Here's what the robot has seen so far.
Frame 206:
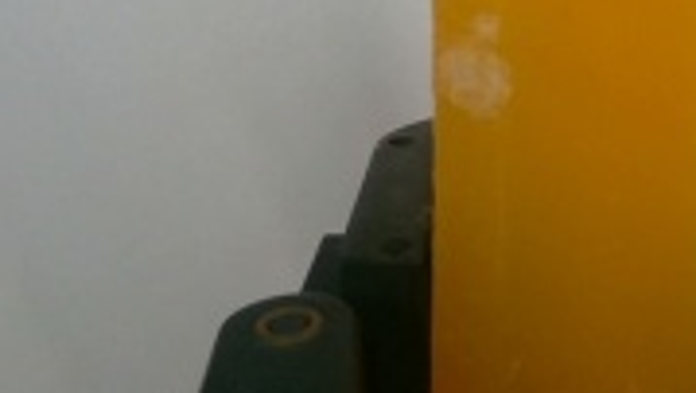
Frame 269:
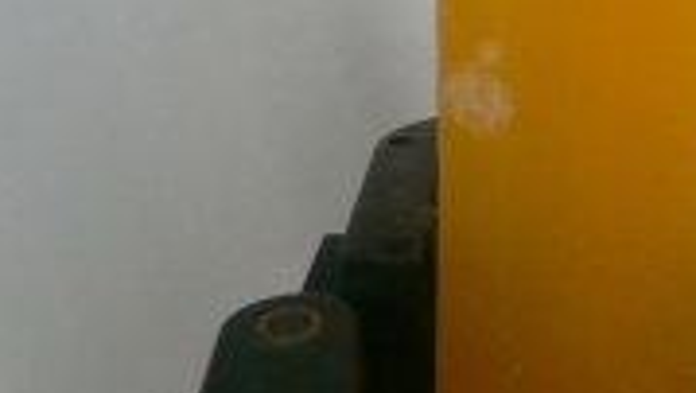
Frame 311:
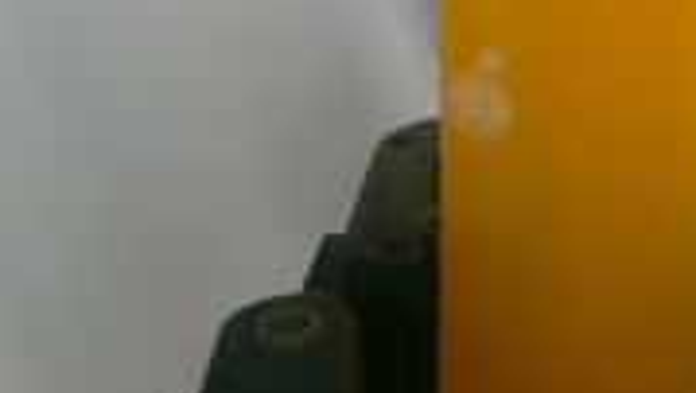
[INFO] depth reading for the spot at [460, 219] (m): 0.078
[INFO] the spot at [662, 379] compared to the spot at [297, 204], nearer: spot at [662, 379]
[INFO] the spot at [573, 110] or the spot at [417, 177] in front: spot at [573, 110]
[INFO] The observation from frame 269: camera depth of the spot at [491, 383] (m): 0.078
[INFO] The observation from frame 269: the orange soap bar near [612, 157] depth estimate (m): 0.071
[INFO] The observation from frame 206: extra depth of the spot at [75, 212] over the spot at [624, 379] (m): 0.155
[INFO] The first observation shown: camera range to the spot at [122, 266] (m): 0.225
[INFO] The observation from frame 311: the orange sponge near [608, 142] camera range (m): 0.072
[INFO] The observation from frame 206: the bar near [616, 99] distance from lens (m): 0.069
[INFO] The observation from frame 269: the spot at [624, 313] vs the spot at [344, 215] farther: spot at [344, 215]
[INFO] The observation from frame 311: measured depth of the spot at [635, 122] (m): 0.071
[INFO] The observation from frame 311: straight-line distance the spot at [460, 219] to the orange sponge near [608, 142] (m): 0.015
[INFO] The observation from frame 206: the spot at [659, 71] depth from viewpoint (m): 0.068
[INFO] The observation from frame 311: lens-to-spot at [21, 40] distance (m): 0.261
